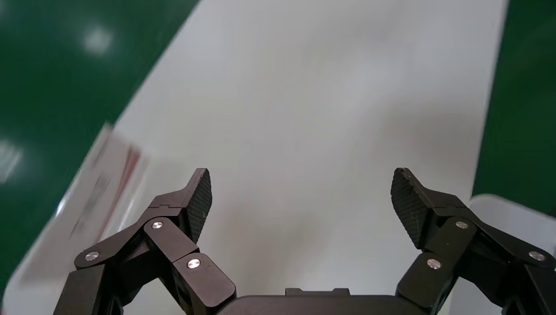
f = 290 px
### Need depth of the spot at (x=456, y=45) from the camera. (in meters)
Looking through the camera, the spot at (x=456, y=45) is about 0.528 m away.

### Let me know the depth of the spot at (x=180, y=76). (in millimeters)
Along the camera's viewing axis, the spot at (x=180, y=76) is 478 mm out.

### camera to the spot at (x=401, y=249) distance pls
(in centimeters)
Relative to the camera, the spot at (x=401, y=249) sits at a depth of 40.1 cm.

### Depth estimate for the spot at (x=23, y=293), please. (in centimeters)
From the viewpoint of this photo, the spot at (x=23, y=293) is 33.7 cm away.

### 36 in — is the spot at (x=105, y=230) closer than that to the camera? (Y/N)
Y.

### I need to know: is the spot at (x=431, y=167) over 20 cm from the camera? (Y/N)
Y.

